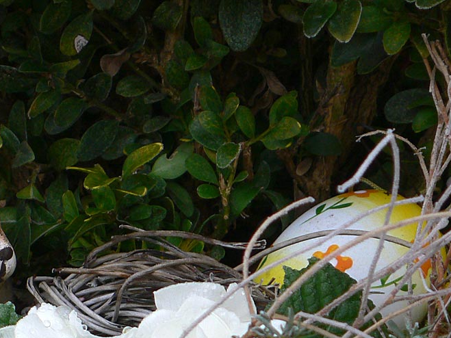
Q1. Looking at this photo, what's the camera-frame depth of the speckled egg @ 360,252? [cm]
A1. around 42.0 cm

